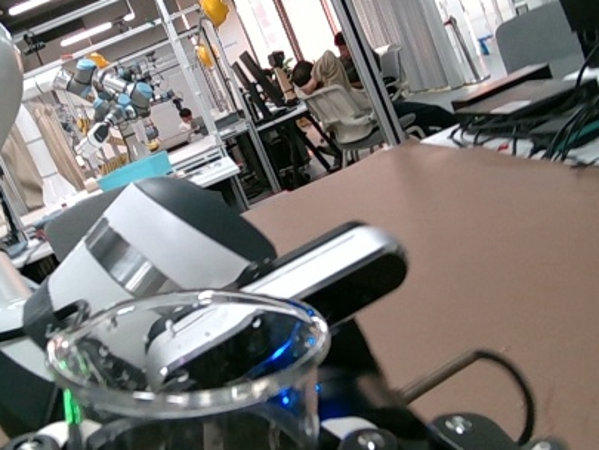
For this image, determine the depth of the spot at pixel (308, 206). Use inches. 46.6 in
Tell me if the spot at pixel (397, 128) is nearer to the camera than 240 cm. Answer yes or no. Yes
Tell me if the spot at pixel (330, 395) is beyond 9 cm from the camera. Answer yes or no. Yes
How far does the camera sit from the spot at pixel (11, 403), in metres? 0.312 m
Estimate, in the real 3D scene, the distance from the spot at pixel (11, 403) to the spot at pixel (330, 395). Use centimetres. 20.4 cm
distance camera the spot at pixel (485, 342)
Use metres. 0.511 m
